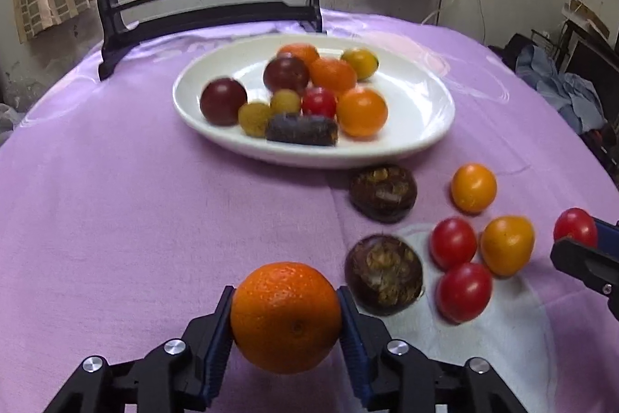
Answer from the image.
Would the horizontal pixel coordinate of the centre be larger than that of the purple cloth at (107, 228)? yes
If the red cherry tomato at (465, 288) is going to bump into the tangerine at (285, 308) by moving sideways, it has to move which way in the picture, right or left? left
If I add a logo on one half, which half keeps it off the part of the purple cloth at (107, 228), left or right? right
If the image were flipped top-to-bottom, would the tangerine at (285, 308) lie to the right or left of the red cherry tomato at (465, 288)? left
